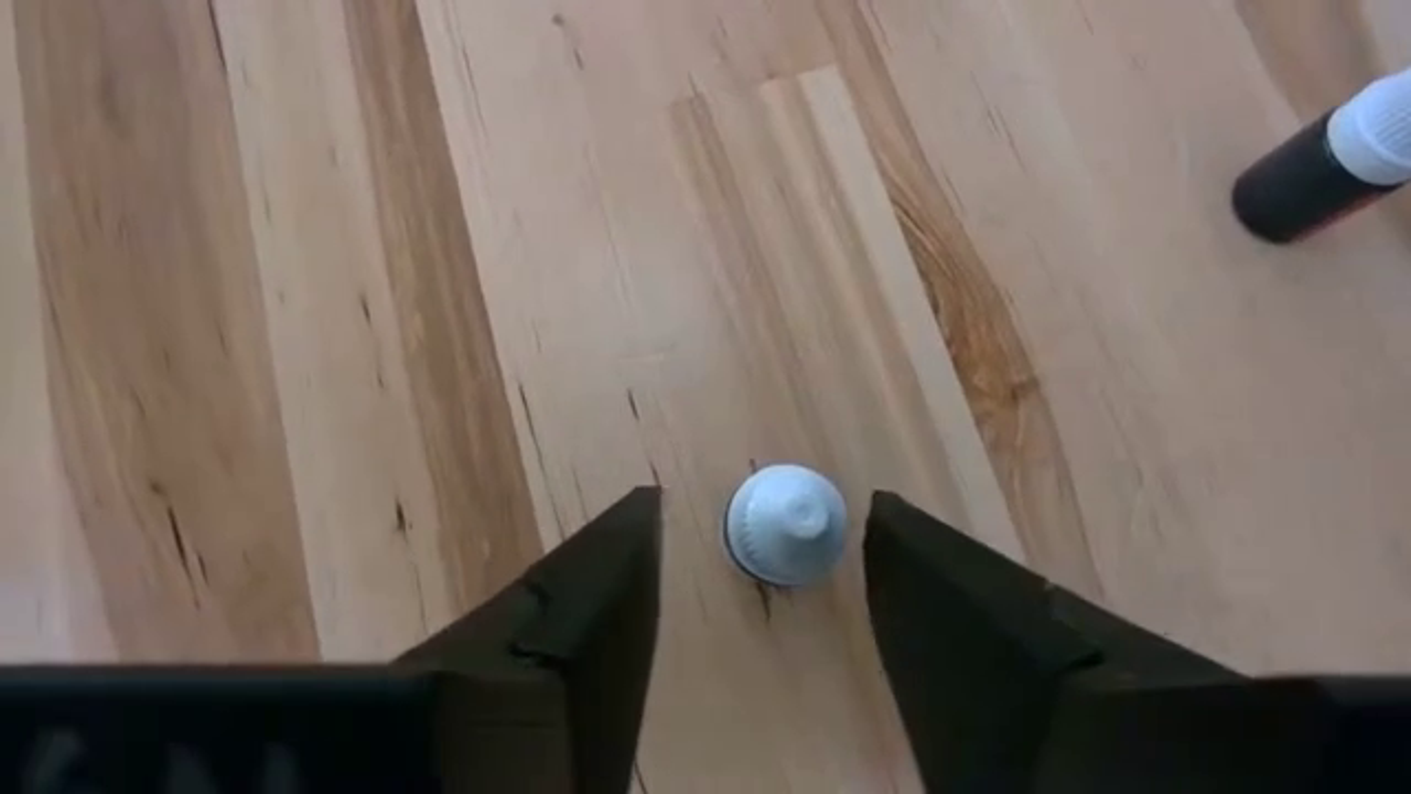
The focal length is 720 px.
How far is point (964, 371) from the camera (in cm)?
15.0
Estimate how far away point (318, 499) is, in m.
0.145
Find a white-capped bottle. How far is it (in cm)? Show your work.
Location: (785, 526)
Endpoints: (784, 464), (784, 587)
Apparent size = 587 - 464 = 123 px
Real size ≈ 1.8 cm
Distance = focal length × real size / apparent size = 720 × 1.8 / 123 = 10.5 cm
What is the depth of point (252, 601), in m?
0.140
